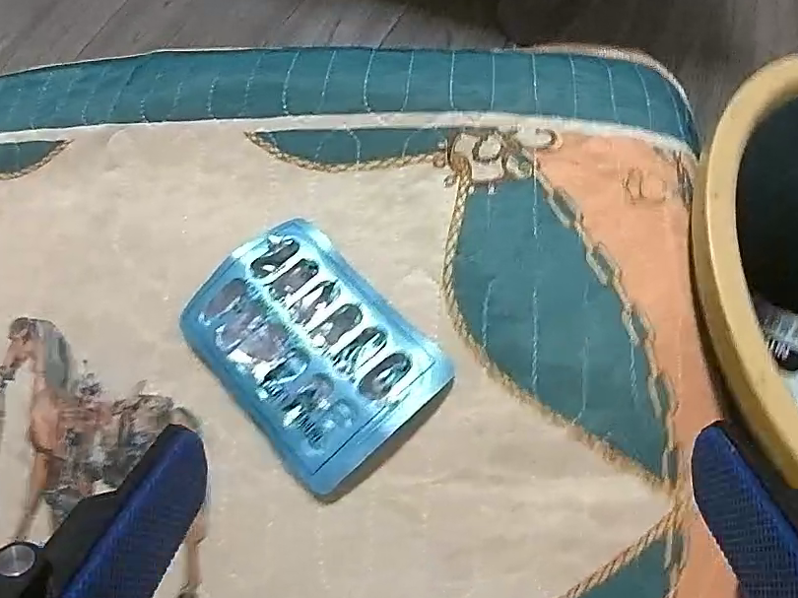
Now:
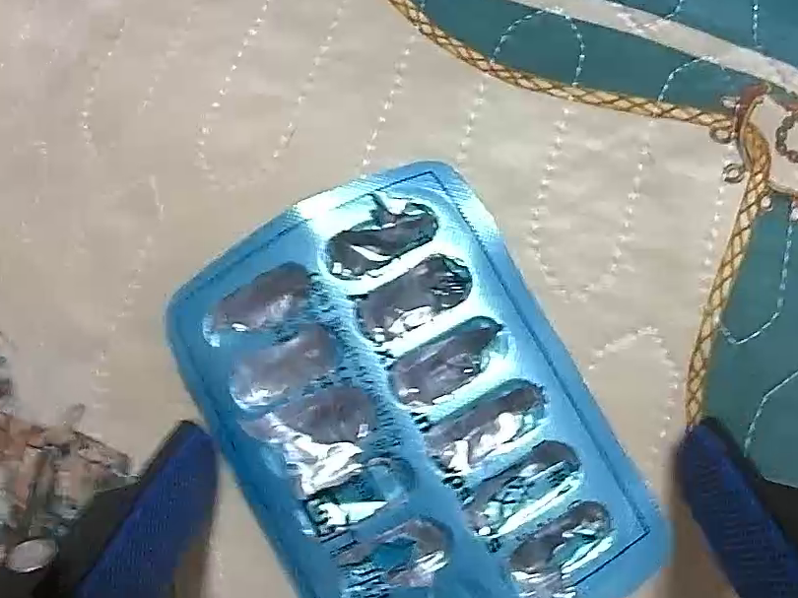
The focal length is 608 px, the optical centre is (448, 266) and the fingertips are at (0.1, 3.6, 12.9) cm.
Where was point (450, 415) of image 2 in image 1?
[319, 326]
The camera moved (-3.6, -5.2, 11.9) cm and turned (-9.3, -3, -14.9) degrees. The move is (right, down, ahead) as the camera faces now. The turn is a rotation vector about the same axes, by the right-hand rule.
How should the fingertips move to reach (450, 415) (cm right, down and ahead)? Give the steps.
Match in image 1: (319, 326)
Lens distortion: small
Corrected for the turn = (319, 326) rotated by (9.3, 3, 14.9) degrees = (353, 197)
Disparity in y = 197 - 415 = -218 px
Pixels from centre = 197 - 266 = -69 px
Depth = (focal length × move down - pixels from centre × move ahead) / disparity = (608 × (-5.2) - (-69) × 11.9) / (-218) = (-3161.6 - (-821.1)) / (-218) = -2340.5 / (-218) = 10.7 cm
Right of the camera = (x - centre x) × depth / focal length = (450 - 448) × 10.7 / 608 = 0.0 cm
Down from the camera = (y - centre y) × depth / focal length = (415 - 266) × 10.7 / 608 = 2.6 cm
Offset = (right, down, depth) - fingertips = (0.0, 2.6, 10.7) - (0.1, 3.6, 12.9) = (-0.1, -1.0, -2.2) cm
Between the fingers? maybe
